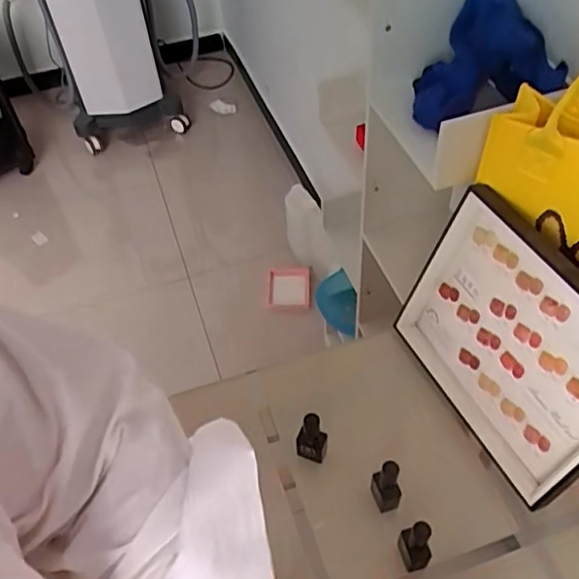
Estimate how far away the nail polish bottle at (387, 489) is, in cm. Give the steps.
Opposite edges: (385, 461), (388, 511)
Actual span ≈ 5.3 cm
Span in pixels = √((388 - 385)² + (511 - 461)²) = 50 px
Focal length ≈ 590 px
Depth = focal length · actual span / span in pixels = 590 · 5.3 / 50 = 62.5 cm
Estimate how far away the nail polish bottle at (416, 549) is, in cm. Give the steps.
Opposite edges: (416, 521), (416, 571)
Actual span ≈ 4.9 cm
Span in pixels = 571 - 521 = 50 px
Depth = focal length · actual span / span in pixels = 590 · 4.9 / 50 = 57.8 cm
